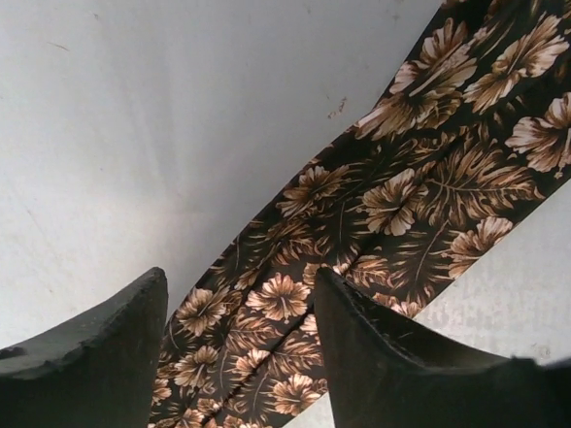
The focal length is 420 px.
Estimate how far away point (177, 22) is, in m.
0.14
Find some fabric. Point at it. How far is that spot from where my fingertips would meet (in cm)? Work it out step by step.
Where the fingertips would meet: pixel (239, 279), depth ~ 14.9 cm
Fabric: pixel (517, 94), depth ~ 12.0 cm
Ahead = object depth - fingertip depth = 12.0 - 14.9 = -2.9 cm
Right of the fingertips ~ 8.1 cm
Down from the fingertips ~ -5.7 cm
Straight-line distance = sqrt(ahead**2 + right**2 + down**2) = sqrt((-2.9)**2 + 8.1**2 + (-5.7)**2) = 10.3 cm
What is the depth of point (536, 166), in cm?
12.8
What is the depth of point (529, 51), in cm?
11.4
